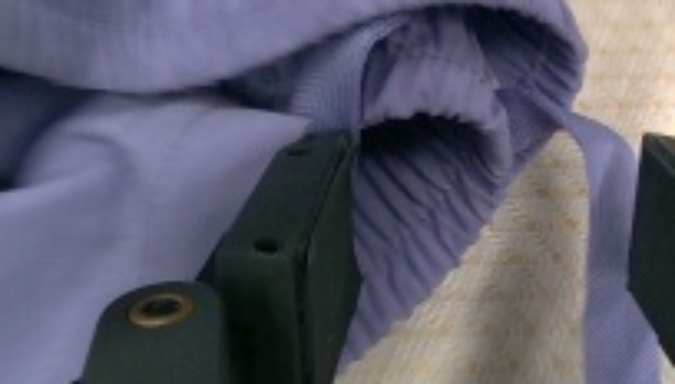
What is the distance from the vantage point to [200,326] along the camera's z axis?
0.06 meters

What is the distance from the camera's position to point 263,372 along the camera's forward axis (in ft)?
0.24

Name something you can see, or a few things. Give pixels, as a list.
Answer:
- garment (157,44)

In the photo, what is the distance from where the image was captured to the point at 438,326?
0.12 m

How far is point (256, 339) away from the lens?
0.237 feet

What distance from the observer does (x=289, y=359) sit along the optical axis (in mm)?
72

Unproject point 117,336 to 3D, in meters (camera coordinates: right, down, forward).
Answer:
(-0.018, 0.012, 0.063)

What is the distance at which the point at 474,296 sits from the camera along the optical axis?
0.404 ft

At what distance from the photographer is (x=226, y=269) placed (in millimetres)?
71

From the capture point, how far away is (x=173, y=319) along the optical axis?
6.5 cm
